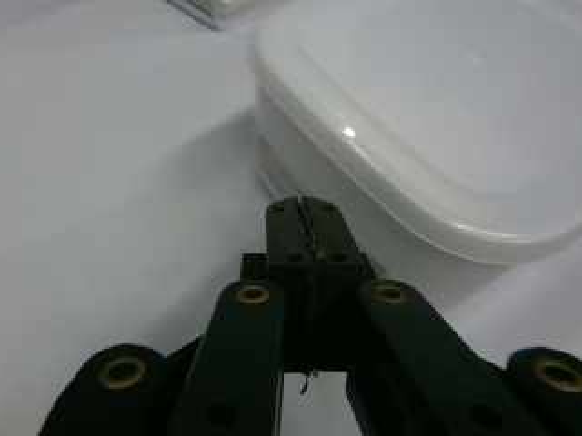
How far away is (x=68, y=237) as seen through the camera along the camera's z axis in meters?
0.14

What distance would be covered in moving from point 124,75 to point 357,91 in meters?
0.15

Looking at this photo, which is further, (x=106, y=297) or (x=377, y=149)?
(x=106, y=297)

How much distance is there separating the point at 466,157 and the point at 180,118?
0.449 ft

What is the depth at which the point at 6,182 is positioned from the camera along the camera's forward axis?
155 millimetres

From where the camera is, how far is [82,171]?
0.16 metres

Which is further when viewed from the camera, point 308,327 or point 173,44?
point 173,44

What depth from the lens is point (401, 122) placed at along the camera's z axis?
0.10 meters

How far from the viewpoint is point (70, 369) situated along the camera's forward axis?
11.9 centimetres

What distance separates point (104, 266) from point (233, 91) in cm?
11.0

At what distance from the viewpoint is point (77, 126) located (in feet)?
0.58

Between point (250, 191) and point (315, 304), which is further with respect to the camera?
point (250, 191)

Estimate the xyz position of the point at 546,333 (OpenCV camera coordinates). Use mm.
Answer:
(90, 41, 146)

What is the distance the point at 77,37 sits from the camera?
8.41 inches

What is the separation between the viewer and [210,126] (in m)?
0.19

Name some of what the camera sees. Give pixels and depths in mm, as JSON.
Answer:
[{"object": "container", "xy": [459, 117], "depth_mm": 98}]

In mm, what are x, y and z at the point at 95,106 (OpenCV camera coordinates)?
(-95, -55, 185)

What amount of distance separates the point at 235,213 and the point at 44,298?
0.07 meters
